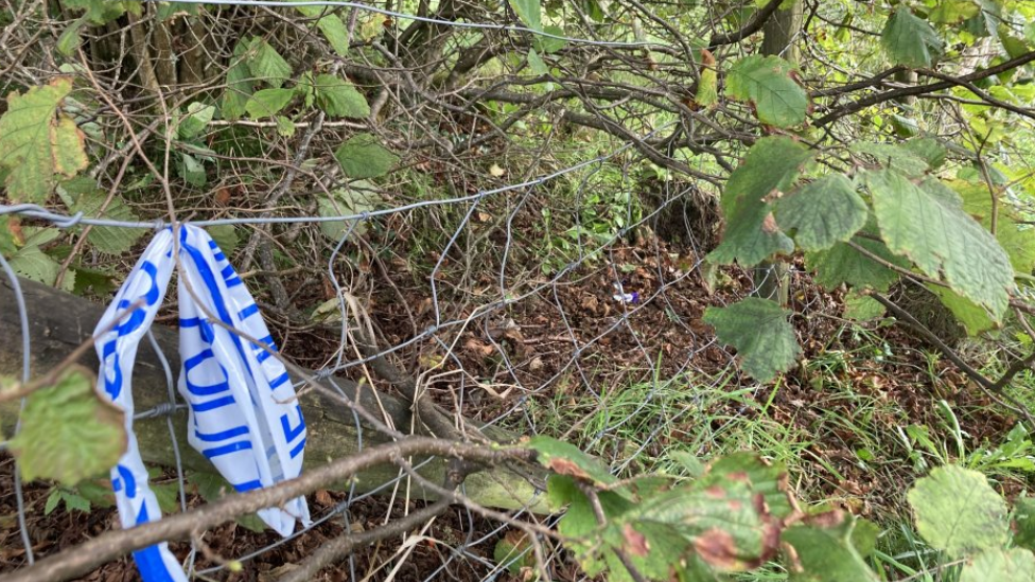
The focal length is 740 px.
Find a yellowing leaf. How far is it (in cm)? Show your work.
Position in the image: (69, 430)
Endpoints: (25, 479), (100, 395)
Size in the image = sqrt((100 - 25)^2 + (479 - 395)^2) = 113 px
Physical size: about 5.7 cm
Distance from the camera = focal length * physical size / size in the image = 740 * 5.7 / 113 = 37.3 cm
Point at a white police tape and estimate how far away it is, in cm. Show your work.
Position in the image: (208, 384)
Endpoints: (170, 228), (186, 578)
Size in the image = sqrt((186 - 170)^2 + (578 - 228)^2) = 350 px
Physical size: about 32.0 cm
Distance from the camera = focal length * physical size / size in the image = 740 * 32.0 / 350 = 67.7 cm
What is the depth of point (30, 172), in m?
0.753
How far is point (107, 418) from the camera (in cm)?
38.3
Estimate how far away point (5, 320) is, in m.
0.602
